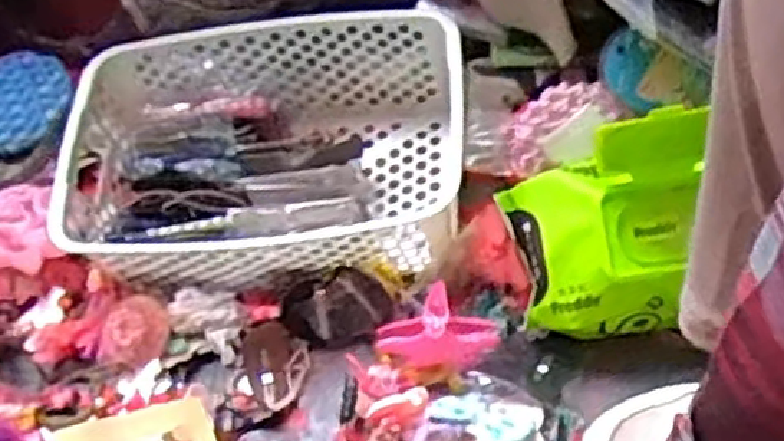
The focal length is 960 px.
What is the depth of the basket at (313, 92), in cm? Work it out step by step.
Edge pixels: (56, 167), (463, 139)
True size ~ 31.2 cm
Apparent size = sqrt((463 - 56)**2 + (167 - 139)**2) = 408 px
Distance from the camera = focal length * true size / apparent size = 960 * 31.2 / 408 = 73.4 cm
